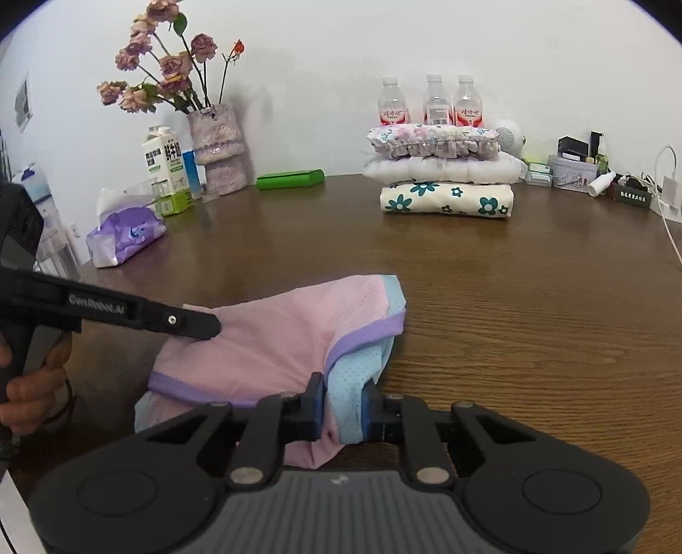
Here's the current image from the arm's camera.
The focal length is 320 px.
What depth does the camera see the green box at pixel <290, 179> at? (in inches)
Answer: I'd say 25.6 in.
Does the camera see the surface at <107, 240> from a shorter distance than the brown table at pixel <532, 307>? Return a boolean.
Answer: False
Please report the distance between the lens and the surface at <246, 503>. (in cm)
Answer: It's 4.7 cm away.
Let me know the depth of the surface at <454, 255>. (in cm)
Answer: 30.1 cm from the camera.
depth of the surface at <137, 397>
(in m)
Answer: 0.192 m from the camera.
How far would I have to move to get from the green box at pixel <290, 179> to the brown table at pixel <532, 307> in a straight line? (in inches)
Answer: Roughly 22.8 in.
